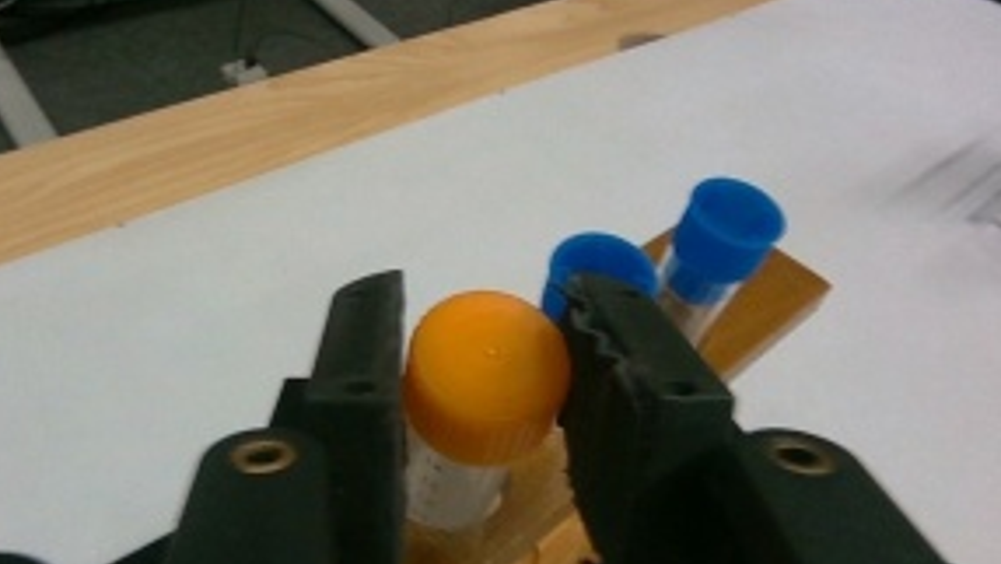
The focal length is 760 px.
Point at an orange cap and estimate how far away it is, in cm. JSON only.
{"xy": [488, 352], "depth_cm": 8.8}
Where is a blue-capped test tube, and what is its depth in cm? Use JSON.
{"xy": [729, 229], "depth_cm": 12.5}
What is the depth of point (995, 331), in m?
0.293
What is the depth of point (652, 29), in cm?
49.3
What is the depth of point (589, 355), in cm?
8.6
